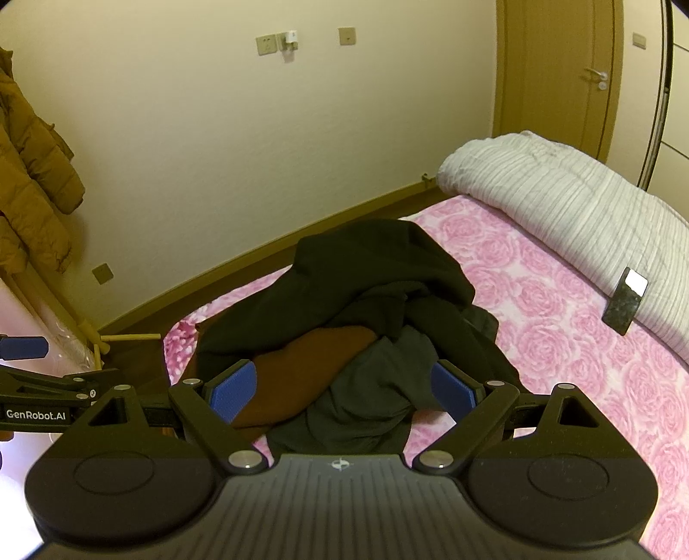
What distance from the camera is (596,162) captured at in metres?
0.784

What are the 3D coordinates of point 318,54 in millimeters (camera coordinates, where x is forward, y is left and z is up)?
(1165, 90, 1079)

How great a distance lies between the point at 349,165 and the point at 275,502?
1.740m

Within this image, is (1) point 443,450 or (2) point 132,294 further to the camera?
(2) point 132,294

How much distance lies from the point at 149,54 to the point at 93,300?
115.9cm

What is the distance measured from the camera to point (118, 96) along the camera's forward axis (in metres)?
0.845

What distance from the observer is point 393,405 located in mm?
428

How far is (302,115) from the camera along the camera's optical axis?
4.366 feet

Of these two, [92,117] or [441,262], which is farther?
[92,117]

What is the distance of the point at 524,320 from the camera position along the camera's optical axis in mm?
606

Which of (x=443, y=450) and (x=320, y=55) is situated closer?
(x=443, y=450)

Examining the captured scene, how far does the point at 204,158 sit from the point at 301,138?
466 mm

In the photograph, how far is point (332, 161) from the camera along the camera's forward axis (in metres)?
1.560

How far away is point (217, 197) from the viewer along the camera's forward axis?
1361 millimetres

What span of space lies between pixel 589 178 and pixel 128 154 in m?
1.656

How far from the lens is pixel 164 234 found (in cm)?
132.0

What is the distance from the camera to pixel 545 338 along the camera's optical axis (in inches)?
22.41

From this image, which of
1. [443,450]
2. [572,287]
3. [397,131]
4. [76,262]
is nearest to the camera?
[443,450]

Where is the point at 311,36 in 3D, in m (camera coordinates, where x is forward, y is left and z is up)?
(1.094, 0.115, 1.141)

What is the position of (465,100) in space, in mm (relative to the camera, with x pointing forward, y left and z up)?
(1730, -836, 1274)

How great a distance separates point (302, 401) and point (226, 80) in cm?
126.1

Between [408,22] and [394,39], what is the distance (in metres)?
0.153

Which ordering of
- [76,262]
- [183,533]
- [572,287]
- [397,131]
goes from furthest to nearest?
[397,131] → [76,262] → [572,287] → [183,533]
